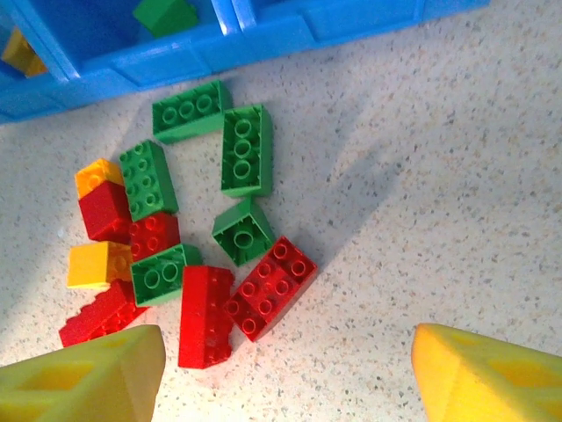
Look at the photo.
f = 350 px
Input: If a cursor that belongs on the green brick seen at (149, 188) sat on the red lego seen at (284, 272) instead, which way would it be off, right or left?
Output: right
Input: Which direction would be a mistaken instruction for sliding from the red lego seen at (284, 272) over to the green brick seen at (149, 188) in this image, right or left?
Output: right
